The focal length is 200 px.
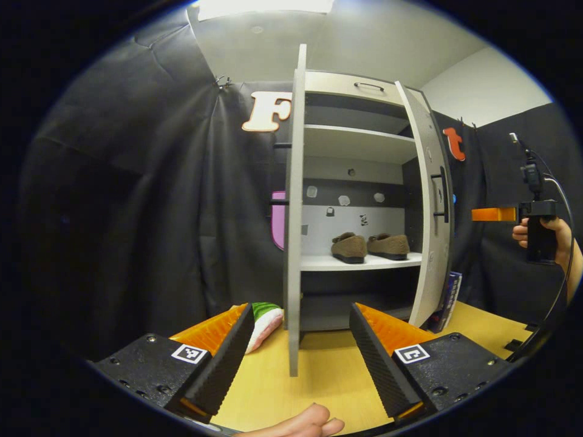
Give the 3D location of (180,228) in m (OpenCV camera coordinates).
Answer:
(-0.420, 0.041, 0.648)

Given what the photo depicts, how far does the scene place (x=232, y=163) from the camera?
806mm

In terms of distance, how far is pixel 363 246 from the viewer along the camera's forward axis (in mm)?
487

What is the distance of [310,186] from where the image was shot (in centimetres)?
74.3

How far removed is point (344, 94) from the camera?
20.48 inches

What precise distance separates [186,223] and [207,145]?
1.350 feet

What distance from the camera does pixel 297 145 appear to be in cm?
23.6

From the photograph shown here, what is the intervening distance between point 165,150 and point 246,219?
463 mm

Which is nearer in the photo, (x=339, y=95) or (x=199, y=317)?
(x=339, y=95)

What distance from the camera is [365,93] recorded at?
51.5cm

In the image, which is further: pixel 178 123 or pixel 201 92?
pixel 201 92

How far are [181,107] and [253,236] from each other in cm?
69.0

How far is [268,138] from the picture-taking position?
2.666 feet

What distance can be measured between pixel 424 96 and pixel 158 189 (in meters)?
1.071

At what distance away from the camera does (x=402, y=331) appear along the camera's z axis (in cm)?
8.7

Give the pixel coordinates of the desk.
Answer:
(327, 376)

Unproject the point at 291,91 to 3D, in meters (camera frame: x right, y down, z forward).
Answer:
(-0.010, -0.760, 0.816)

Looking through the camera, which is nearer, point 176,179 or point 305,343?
point 305,343
